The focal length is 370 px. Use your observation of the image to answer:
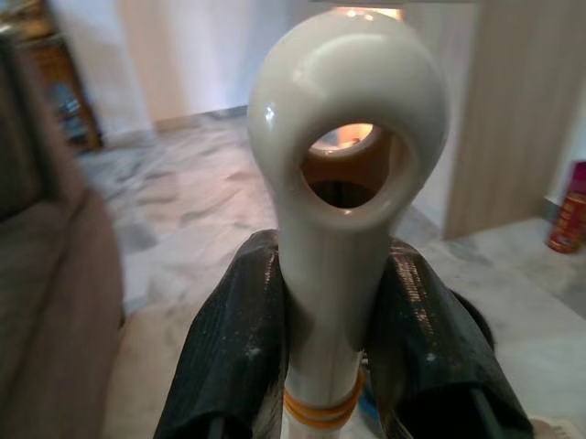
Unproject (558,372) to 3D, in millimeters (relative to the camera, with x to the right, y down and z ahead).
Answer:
(621, 363, 871)

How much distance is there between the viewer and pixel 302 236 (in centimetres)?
6.1

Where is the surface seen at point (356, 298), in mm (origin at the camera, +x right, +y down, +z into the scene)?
(11, 15, 69)

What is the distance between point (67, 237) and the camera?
813mm

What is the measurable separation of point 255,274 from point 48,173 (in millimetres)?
945

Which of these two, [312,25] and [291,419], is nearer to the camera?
[312,25]

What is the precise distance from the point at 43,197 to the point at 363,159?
37.39 inches

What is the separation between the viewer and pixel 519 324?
1.014 meters

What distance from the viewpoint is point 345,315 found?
0.071 m

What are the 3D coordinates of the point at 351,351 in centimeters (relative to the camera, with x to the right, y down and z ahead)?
(1.2, 2.9, 8.2)

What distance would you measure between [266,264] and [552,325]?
119.9 cm

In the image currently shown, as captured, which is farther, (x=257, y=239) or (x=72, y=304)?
(x=72, y=304)

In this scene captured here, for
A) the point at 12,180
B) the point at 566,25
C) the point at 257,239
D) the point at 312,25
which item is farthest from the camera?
the point at 566,25

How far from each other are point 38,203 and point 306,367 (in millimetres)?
927

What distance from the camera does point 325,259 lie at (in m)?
0.062

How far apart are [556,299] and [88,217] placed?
1306mm

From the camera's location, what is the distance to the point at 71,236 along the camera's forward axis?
2.698 ft

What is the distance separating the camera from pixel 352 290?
0.220 ft

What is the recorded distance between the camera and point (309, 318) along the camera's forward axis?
7.3cm

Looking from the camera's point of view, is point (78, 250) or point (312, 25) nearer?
point (312, 25)

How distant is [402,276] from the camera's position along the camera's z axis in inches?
2.77

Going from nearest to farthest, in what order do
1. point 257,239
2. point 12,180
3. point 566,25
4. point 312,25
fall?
point 312,25
point 257,239
point 12,180
point 566,25

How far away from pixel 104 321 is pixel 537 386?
101.5 cm
